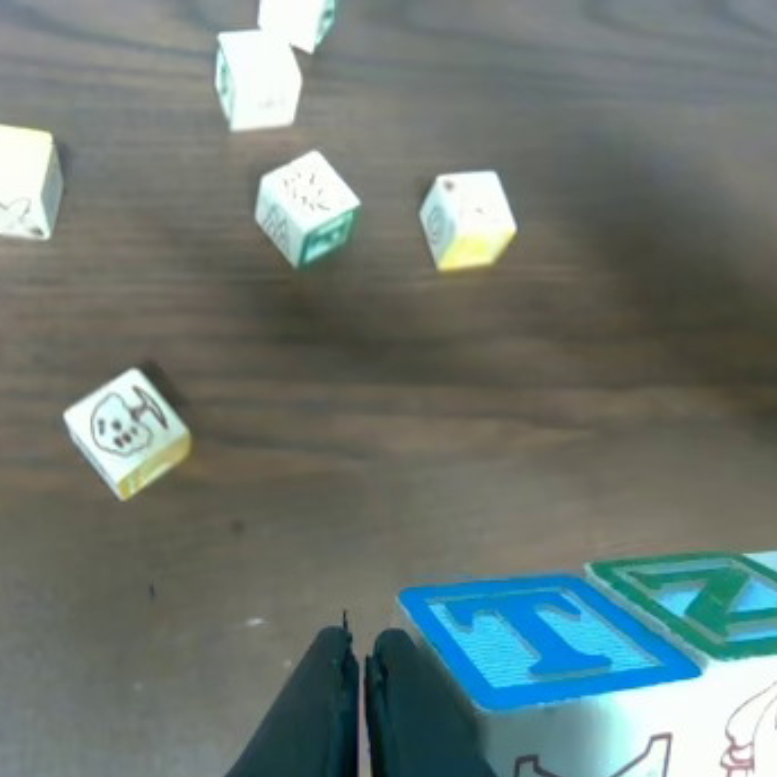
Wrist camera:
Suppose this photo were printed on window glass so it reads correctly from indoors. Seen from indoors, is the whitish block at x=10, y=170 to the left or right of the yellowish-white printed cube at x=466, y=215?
left
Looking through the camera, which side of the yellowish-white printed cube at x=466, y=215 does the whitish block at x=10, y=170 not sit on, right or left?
right
